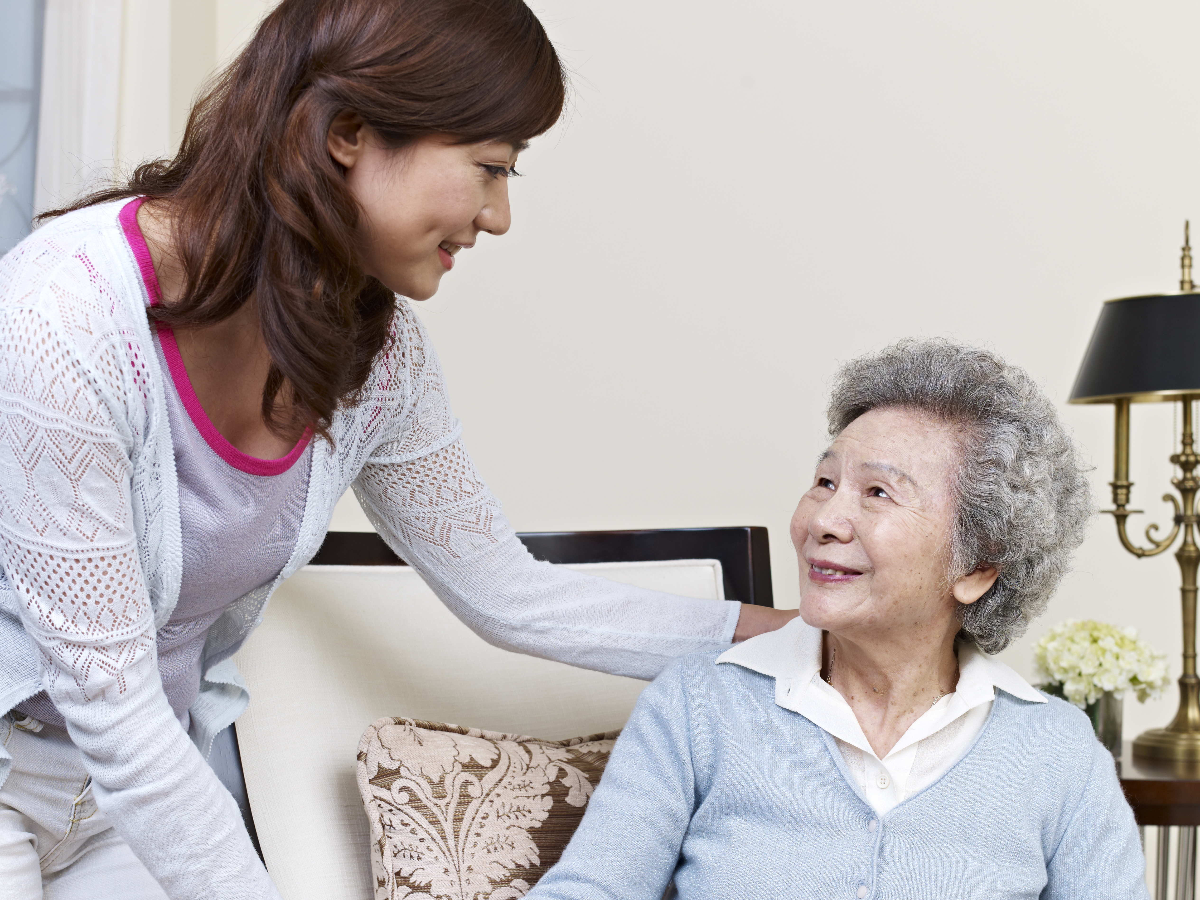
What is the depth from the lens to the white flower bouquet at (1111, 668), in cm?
202.1
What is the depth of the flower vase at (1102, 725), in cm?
204.7
